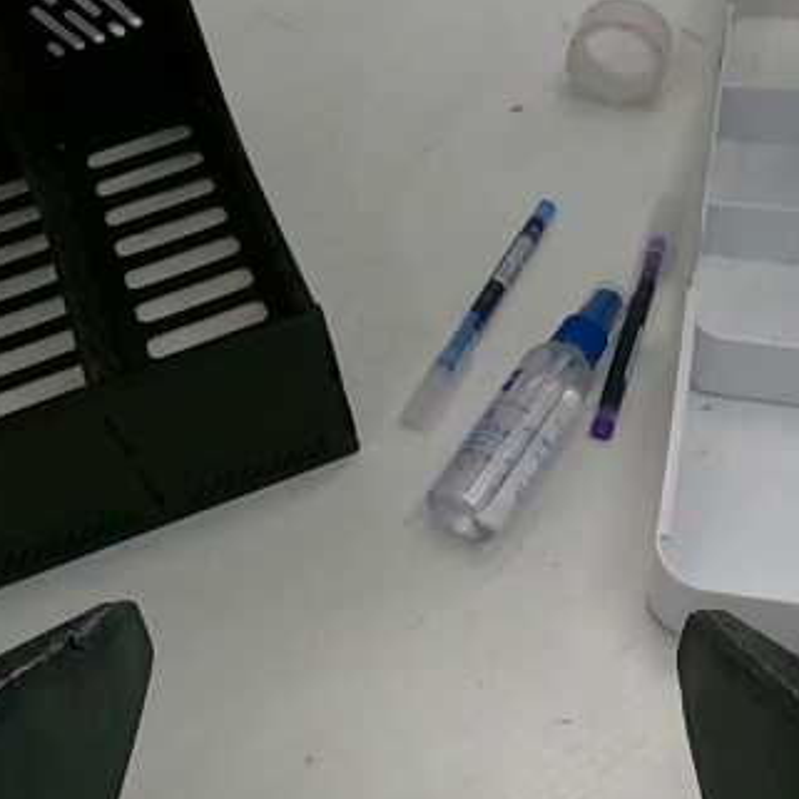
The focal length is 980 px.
<question>If I put my fingers on the left side of the blue pen at pixel 421,411, from the camera's view, are they between the blue pen at pixel 421,411 and the tape roll at pixel 626,18?</question>
<answer>no</answer>
<question>If someone said the blue pen at pixel 421,411 is to the right of the tape roll at pixel 626,18 in this photo, would they be right?</question>
<answer>no</answer>
<question>If each object's y is its pixel distance from the top edge of the image, which is nearer zero, the tape roll at pixel 626,18 or the blue pen at pixel 421,411?</question>
<answer>the tape roll</answer>
<question>If pixels are streamed from the bottom row upward, does the tape roll at pixel 626,18 arrive after the blue pen at pixel 421,411?</question>
<answer>yes</answer>
